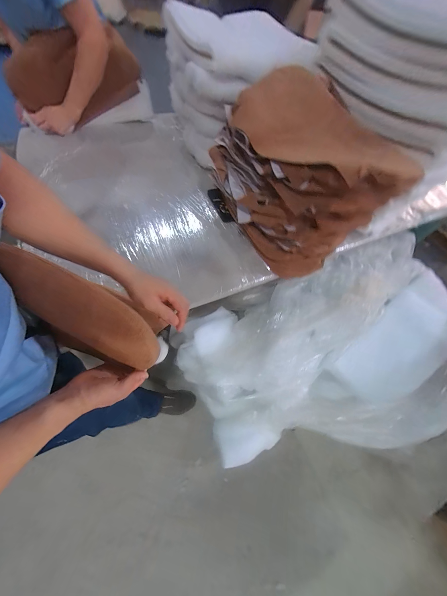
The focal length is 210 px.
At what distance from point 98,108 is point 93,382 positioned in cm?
101.4

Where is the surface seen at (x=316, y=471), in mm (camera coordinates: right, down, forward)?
(464, 868, 1042)

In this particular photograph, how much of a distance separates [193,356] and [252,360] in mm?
276

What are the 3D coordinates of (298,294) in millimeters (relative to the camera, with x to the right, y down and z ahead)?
(279, -12, 772)

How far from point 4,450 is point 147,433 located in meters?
0.916

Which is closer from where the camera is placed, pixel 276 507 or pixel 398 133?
pixel 398 133

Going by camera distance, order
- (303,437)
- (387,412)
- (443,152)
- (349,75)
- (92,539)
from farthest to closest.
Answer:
(303,437)
(92,539)
(387,412)
(349,75)
(443,152)

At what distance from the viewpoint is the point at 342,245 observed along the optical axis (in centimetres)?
73.2

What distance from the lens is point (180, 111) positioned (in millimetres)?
854

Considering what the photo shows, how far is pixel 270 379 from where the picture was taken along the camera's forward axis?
2.516 ft

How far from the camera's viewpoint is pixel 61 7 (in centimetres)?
57.9

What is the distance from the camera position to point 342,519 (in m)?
0.926

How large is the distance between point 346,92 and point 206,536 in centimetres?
162.2

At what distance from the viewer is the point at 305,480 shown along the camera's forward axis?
1.020 m

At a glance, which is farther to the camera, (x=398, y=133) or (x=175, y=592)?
(x=175, y=592)

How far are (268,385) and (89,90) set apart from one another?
4.174ft

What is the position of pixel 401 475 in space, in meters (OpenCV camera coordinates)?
(0.844, 0.840, 0.986)

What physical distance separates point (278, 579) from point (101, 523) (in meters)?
0.749

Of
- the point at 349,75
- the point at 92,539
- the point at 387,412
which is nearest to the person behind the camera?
the point at 349,75

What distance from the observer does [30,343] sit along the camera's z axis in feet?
1.238

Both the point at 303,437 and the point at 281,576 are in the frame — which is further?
the point at 303,437

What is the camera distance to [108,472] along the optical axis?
96.2cm

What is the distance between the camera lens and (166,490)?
0.939 m
